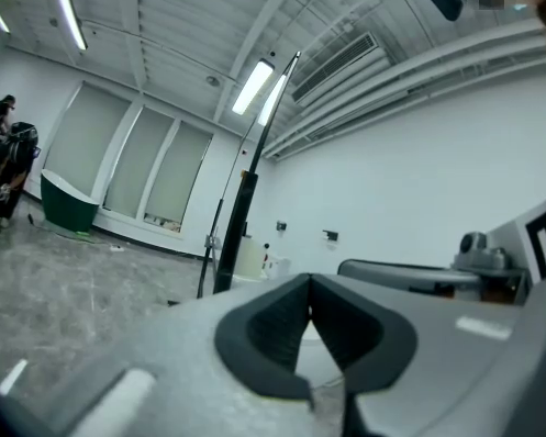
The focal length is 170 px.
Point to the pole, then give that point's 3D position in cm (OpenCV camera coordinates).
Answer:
(234, 232), at (-9.2, 3.3, 40.1)

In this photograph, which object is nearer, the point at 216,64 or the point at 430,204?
the point at 430,204

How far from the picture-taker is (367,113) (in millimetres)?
1579

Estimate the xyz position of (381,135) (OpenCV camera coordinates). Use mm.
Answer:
(1191, -905, 1440)

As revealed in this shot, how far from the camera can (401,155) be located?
47.60 inches

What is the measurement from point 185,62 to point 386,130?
113.00 inches

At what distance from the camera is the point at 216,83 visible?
5.340 ft

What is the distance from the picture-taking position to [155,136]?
106.00 inches

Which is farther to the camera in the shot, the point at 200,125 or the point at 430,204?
the point at 200,125

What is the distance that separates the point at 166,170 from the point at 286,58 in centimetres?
276.4

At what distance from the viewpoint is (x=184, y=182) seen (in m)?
3.021

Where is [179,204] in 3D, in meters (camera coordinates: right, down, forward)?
(-1.761, -0.217, 3.007)

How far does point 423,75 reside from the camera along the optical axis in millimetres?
724

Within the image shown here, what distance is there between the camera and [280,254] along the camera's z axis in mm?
2570

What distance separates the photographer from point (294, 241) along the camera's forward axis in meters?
2.345

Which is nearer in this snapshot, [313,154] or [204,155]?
[313,154]

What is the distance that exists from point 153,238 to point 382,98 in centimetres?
400.1

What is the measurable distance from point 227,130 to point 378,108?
2893 mm
